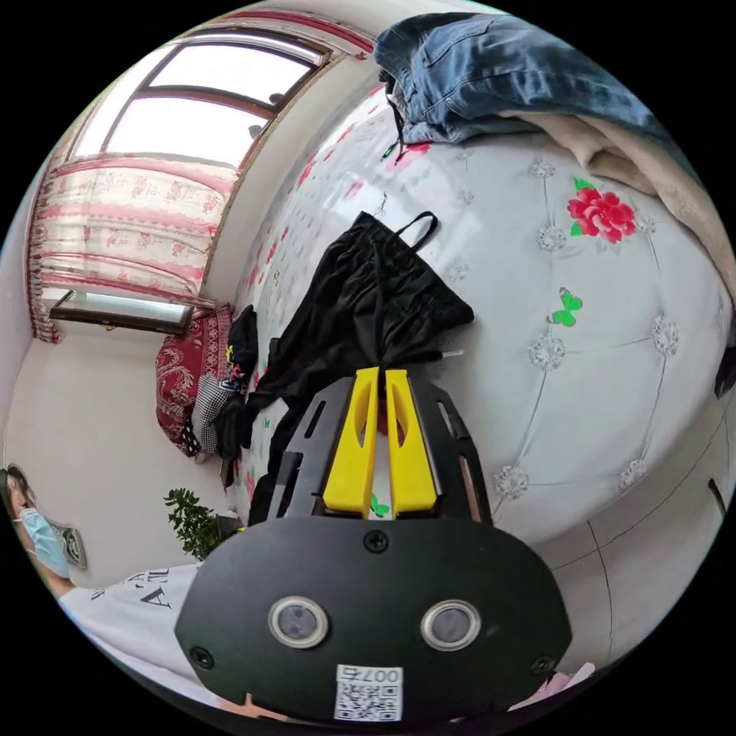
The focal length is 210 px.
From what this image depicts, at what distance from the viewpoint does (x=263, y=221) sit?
1.752m

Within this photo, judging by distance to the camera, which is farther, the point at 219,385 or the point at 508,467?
the point at 219,385

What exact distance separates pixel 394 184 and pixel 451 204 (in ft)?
0.780

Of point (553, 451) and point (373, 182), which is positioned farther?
point (373, 182)

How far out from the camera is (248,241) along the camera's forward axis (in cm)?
183.8

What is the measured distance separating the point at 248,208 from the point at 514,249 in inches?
96.91

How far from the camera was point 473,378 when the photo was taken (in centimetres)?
26.0

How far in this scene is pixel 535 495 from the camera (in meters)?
0.176

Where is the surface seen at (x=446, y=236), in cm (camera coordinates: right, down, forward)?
(13.0, -23.6, 30.6)

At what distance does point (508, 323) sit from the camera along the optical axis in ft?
0.757

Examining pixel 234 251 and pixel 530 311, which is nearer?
pixel 530 311

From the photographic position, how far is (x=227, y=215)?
4.892ft

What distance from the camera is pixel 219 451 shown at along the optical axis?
1231 mm

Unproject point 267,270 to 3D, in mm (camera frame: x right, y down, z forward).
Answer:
(-700, -728, 1285)

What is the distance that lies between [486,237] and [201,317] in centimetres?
277.6

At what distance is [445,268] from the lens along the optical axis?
30.5 cm

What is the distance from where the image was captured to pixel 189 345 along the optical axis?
173.7 cm

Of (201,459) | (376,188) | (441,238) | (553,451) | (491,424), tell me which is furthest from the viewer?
(201,459)

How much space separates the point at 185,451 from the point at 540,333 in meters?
2.637

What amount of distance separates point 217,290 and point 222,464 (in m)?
1.906

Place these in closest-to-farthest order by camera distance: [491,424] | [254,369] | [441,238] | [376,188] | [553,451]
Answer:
[553,451] < [491,424] < [441,238] < [376,188] < [254,369]

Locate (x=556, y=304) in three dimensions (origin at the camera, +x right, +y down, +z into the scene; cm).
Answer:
(21.9, -8.3, 18.6)

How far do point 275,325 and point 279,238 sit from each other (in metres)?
0.792
